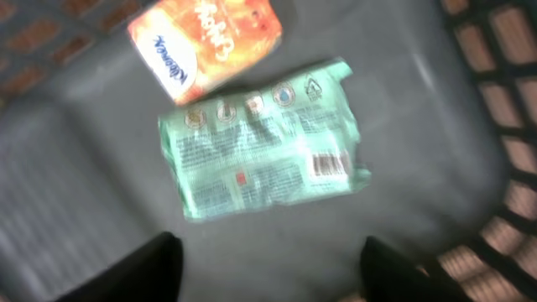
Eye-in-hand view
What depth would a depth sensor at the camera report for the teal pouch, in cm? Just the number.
16.6
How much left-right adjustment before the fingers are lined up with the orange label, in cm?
left 3.7
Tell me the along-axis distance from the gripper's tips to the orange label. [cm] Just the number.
9.5
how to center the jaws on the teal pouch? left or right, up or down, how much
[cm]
left 0.5, up 0.3
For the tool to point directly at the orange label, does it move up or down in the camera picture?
up
